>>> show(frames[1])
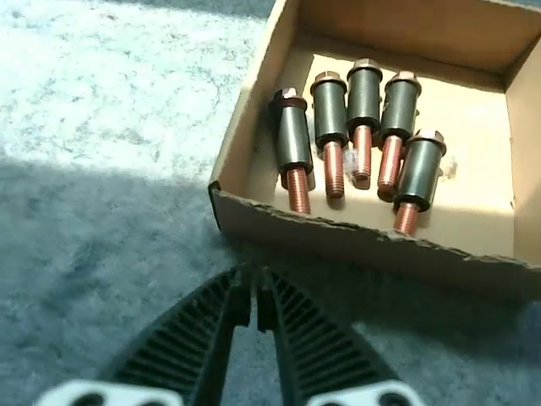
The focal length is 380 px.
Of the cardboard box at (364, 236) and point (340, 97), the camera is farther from point (340, 97).
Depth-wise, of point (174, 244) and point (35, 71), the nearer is point (174, 244).
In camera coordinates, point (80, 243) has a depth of 17.9 cm.
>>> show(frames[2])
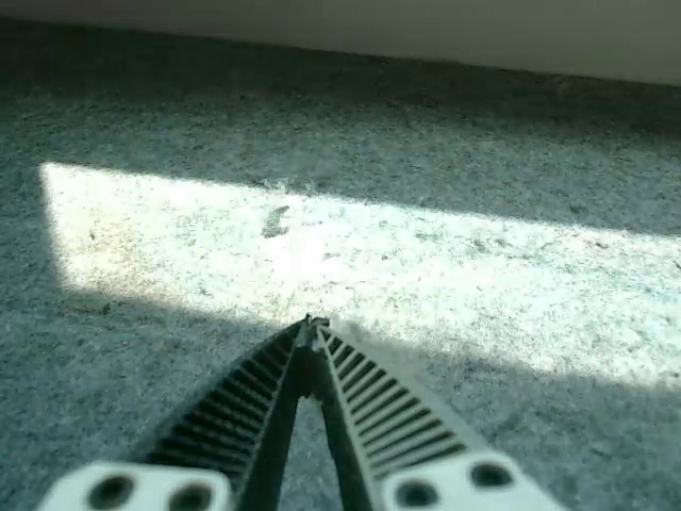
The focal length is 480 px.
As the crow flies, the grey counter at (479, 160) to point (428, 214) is 6.9 cm.
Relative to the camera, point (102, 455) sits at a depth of 19.1 cm.
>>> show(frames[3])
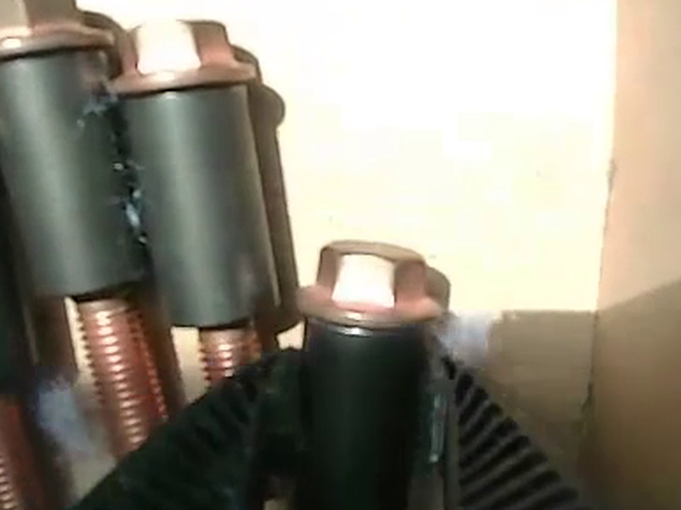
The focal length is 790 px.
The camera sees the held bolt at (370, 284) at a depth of 11.0 cm.
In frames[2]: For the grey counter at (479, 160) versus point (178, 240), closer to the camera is point (178, 240).
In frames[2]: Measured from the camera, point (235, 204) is 29.0 cm away.
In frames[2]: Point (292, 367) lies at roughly 11.7 cm from the camera.
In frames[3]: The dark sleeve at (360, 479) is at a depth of 11.3 cm.
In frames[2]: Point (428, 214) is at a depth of 29.2 cm.
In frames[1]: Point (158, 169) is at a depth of 19.9 cm.
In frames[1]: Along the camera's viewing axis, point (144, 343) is 8.8 cm out.
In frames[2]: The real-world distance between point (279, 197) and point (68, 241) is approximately 11.9 cm.
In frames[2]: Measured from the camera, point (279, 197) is 29.6 cm away.
